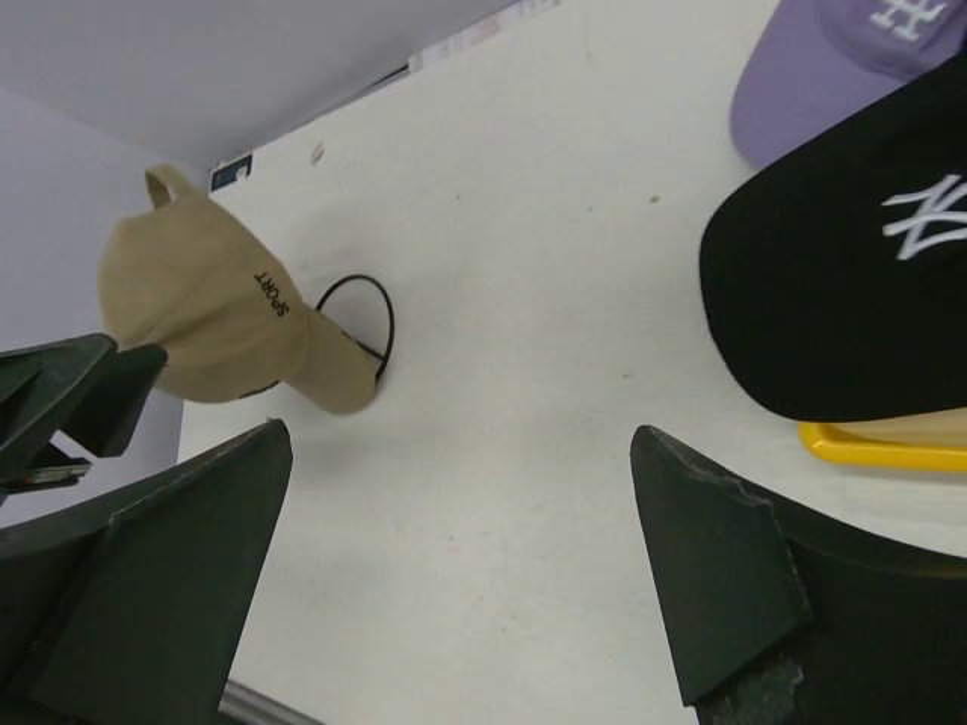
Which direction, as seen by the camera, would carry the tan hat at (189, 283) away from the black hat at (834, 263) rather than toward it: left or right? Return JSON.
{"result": "left"}
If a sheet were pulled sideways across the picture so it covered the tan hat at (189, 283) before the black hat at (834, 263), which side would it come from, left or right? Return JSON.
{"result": "left"}
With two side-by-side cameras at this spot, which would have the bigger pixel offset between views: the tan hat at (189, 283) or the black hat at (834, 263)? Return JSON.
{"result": "the black hat"}
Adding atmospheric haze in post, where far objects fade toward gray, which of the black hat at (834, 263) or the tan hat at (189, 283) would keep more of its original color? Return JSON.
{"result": "the black hat"}
